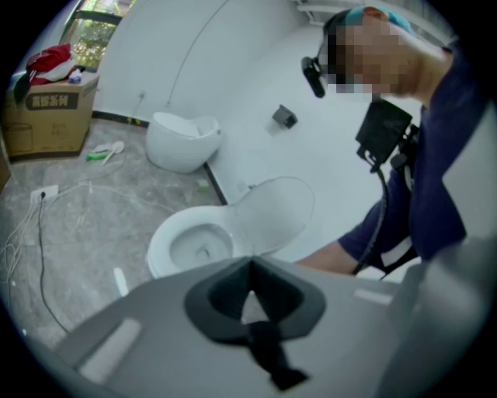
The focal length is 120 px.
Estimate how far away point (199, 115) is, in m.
1.40
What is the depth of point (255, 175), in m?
1.05
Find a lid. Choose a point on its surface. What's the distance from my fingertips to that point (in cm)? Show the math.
Where the fingertips would meet: pixel (257, 253), depth ≈ 11.0 cm
Lid: pixel (276, 211), depth ≈ 61.5 cm
Ahead = object depth - fingertip depth = 61.5 - 11.0 = 50.5 cm
Right of the fingertips ≈ 13.7 cm
Down from the fingertips ≈ 0.6 cm
Total distance = √(ahead² + right² + down²) = √(50.5² + 13.7² + 0.6²) = 52.3 cm
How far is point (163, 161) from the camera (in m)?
0.92
